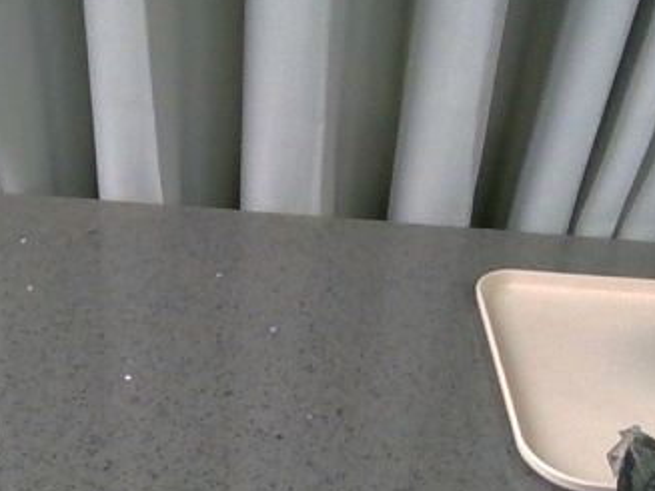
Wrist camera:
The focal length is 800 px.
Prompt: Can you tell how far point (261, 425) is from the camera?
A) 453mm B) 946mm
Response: A) 453mm

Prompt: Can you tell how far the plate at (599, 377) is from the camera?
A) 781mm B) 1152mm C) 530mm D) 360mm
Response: C) 530mm

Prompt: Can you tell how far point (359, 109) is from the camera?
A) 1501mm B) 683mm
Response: B) 683mm

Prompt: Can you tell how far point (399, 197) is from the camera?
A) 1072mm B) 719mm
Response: B) 719mm

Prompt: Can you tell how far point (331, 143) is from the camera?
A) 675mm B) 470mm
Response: A) 675mm

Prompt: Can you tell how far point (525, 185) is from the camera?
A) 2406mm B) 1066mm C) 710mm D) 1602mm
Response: C) 710mm

